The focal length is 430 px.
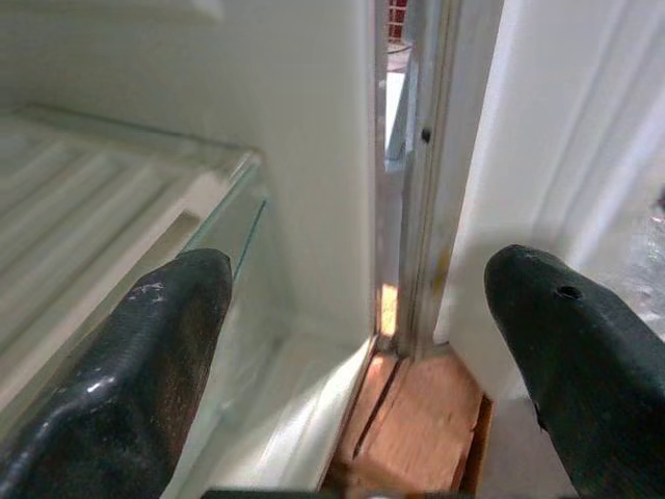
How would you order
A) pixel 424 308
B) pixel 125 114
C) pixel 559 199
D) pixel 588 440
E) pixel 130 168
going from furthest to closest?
1. pixel 424 308
2. pixel 125 114
3. pixel 130 168
4. pixel 559 199
5. pixel 588 440

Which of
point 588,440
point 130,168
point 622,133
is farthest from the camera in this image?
point 130,168

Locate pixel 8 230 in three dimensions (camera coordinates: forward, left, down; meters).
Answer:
(0.238, 0.186, -0.010)

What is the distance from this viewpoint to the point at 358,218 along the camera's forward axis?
1.055 ft

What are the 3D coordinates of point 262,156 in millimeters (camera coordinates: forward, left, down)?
(305, 53, -67)

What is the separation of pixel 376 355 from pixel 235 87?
35.3 cm

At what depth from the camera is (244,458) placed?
39.4cm

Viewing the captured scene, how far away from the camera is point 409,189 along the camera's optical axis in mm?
292

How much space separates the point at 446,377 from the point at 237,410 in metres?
0.245

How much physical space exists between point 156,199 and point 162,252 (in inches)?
1.36

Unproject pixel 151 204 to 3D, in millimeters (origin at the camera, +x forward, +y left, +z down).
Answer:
(251, 110, -27)

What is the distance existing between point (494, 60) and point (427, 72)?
0.115 ft

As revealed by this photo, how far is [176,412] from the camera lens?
0.232ft

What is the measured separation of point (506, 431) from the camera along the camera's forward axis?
0.641 m

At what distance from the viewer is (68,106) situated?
0.335m

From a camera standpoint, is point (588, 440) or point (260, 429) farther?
point (260, 429)

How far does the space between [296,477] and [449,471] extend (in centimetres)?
16.9

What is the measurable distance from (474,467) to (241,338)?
370 millimetres

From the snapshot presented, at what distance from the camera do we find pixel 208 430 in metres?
0.364

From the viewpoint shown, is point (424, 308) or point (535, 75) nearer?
point (535, 75)

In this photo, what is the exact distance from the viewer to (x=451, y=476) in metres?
0.442

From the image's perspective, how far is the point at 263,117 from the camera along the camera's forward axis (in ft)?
0.911
